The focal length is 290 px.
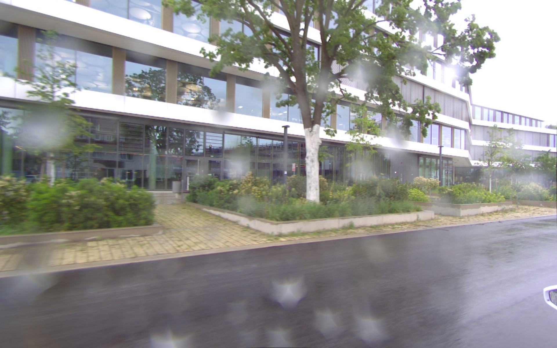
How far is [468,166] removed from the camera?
65.1 metres

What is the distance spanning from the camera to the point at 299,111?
37.4ft

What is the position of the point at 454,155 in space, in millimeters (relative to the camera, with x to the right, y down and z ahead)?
(27846, -3144, 45720)

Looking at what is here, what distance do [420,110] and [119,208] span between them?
11.3 metres

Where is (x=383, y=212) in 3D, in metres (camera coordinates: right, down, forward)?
(3.41, 1.17, 9.43)

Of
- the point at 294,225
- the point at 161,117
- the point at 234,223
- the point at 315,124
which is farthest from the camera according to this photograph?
the point at 161,117

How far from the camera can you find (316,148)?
11.5 meters

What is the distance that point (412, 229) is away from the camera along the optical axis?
821 centimetres

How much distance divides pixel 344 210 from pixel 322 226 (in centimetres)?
119

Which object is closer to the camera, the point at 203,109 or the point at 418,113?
the point at 418,113

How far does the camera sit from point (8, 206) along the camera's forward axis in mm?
7657

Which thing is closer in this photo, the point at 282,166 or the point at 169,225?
the point at 169,225

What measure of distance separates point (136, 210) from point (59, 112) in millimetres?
4640

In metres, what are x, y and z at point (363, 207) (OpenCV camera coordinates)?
(2.73, 0.99, 9.38)

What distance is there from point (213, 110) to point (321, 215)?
16.7 metres

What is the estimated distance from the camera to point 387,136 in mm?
34041

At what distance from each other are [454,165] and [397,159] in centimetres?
3850

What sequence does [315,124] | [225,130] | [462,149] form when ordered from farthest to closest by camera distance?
[462,149] → [225,130] → [315,124]

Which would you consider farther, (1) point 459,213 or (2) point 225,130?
(2) point 225,130

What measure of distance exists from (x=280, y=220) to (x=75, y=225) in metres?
4.68

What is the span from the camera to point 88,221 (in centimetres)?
637

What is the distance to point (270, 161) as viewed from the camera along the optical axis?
26470 mm

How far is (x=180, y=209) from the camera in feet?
34.5
